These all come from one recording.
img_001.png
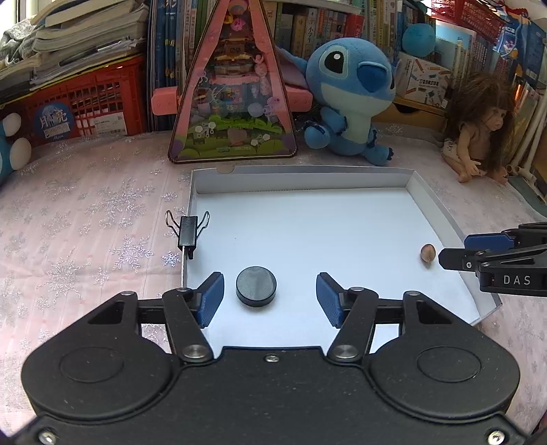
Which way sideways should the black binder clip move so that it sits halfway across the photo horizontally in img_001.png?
Right.
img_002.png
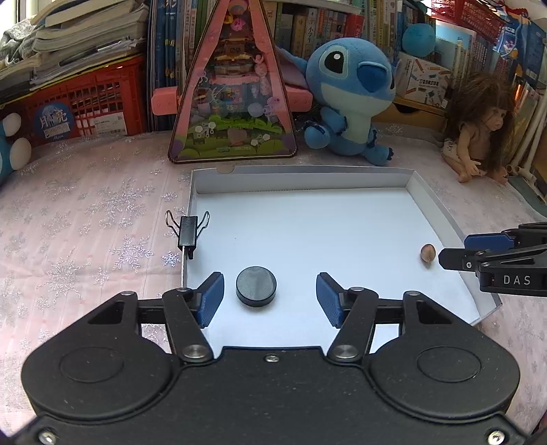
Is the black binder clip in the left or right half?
Left.
